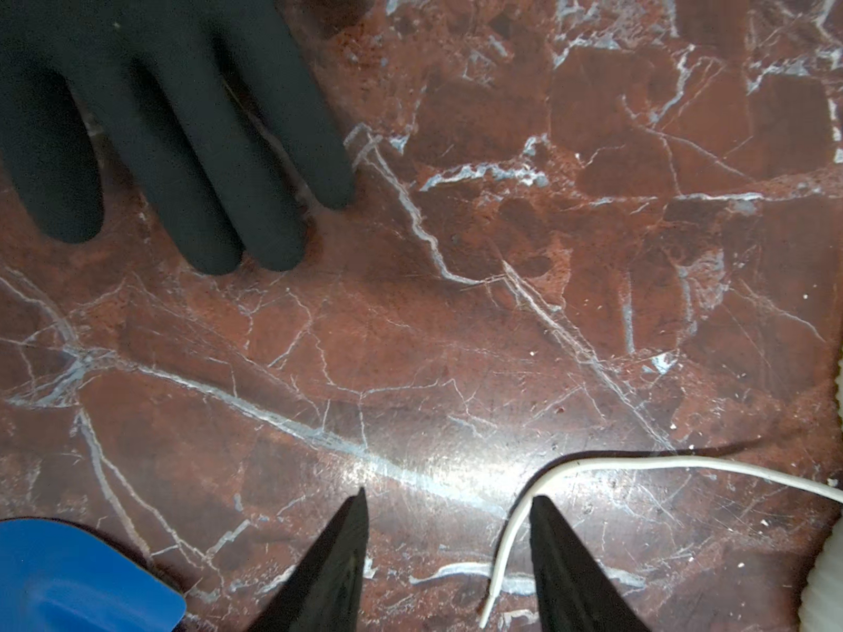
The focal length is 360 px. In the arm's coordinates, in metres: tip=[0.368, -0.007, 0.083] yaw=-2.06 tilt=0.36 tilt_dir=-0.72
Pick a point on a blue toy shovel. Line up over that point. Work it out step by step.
Blue toy shovel: at (51, 580)
Going straight down, the gripper lands at: (430, 410)
Gap right in the picture ≈ -0.171 m
Gap up in the picture ≈ -0.067 m
Picture right, in the arm's axes = (cos(yaw), sin(yaw)) = (cos(-2.06), sin(-2.06)) = (-0.470, -0.883)
Picture up, in the arm's axes = (-sin(yaw), cos(yaw)) = (0.883, -0.470)
Move = gap right · picture right + gap up · picture up = -0.171 · (-0.470, -0.883) + (-0.067) · (0.883, -0.470) = (0.021, 0.182) m
Target = tip + move = (0.368, -0.007) + (0.021, 0.182) = (0.389, 0.175) m
Distance to move = √(0.021² + 0.182²) = 0.183 m
Lined up to begin with (within 0.02 m)? 0.183 ≥ 0.02, so no
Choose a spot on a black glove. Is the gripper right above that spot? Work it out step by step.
Black glove: at (135, 53)
Going straight down, the gripper lands at: (430, 410)
Gap right in the picture ≈ -0.095 m
Gap up in the picture ≈ 0.126 m
Picture right, in the arm's axes = (cos(yaw), sin(yaw)) = (cos(-2.06), sin(-2.06)) = (-0.470, -0.883)
Picture up, in the arm's axes = (-sin(yaw), cos(yaw)) = (0.883, -0.470)
Move = gap right · picture right + gap up · picture up = -0.095 · (-0.470, -0.883) + 0.126 · (0.883, -0.470) = (0.156, 0.025) m
Target = tip + move = (0.368, -0.007) + (0.156, 0.025) = (0.524, 0.018) m
Distance to move = √(0.156² + 0.025²) = 0.158 m
Lined up (within 0.02 m)? 0.158 ≥ 0.02, so no
